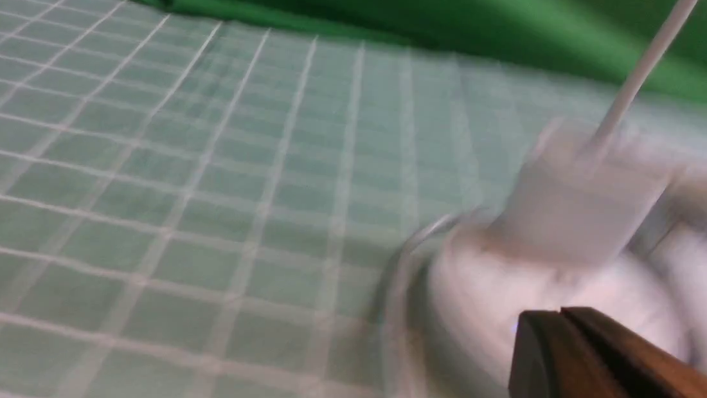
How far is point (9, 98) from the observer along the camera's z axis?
1.331 ft

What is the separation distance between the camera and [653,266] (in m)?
0.37

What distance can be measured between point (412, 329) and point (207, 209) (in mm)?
142

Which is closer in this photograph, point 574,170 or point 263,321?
point 263,321

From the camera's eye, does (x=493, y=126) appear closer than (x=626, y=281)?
No

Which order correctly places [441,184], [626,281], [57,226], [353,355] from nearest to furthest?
1. [353,355]
2. [57,226]
3. [626,281]
4. [441,184]

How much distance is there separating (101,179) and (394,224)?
0.19 m

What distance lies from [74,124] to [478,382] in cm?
31.0

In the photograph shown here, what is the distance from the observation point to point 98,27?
1.742ft

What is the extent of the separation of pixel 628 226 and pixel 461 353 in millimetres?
116

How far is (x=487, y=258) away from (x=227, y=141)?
20.6 centimetres

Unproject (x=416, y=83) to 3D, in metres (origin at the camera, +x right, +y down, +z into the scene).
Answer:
(0.063, -0.114, 0.579)

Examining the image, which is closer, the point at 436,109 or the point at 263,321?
the point at 263,321

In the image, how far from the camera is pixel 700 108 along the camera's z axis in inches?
25.96

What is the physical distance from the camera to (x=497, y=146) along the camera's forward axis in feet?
1.67

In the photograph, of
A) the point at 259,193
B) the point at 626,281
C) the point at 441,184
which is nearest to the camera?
the point at 626,281

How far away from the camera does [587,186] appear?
30.4cm

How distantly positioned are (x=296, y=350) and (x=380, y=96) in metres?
0.31

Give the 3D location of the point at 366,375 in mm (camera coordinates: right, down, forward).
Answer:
(6, 85, 280)

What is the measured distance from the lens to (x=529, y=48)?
2.095ft

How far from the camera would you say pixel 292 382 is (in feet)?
0.87

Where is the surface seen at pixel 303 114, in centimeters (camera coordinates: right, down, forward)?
(-4.2, -6.9, 47.7)

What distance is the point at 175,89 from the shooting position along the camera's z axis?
46.6cm
